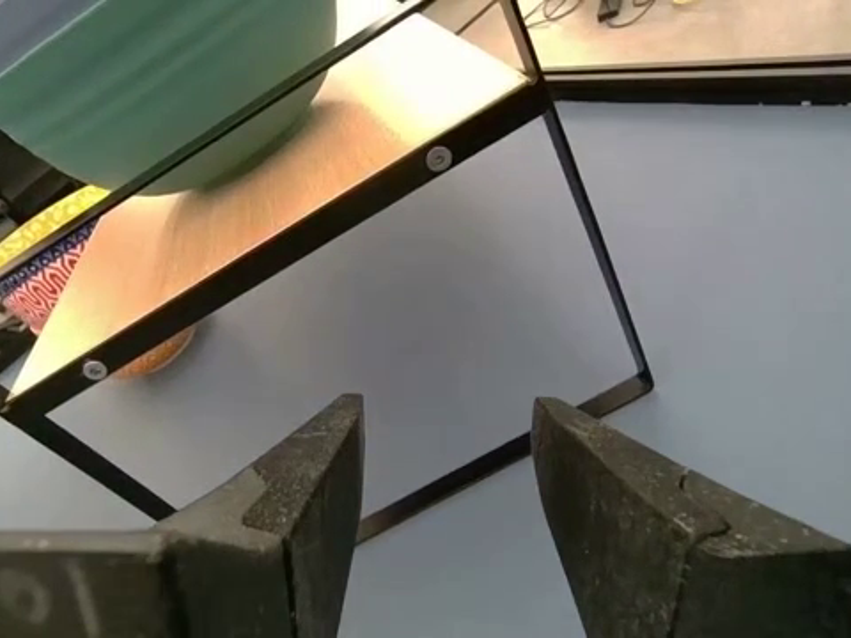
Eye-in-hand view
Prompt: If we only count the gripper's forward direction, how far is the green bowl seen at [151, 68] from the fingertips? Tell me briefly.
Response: Looks like 9.8 cm.

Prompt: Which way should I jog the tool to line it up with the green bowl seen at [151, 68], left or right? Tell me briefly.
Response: Left, as far as I can tell.

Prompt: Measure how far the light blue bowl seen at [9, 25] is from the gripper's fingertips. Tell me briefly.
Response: 17.1 cm, roughly.

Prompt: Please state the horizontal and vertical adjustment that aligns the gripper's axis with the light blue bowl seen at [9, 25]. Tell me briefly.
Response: Move 12.5 cm to the left and 7.9 cm up.

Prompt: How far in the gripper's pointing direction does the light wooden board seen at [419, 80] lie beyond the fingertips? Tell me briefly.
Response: About 14.1 cm.

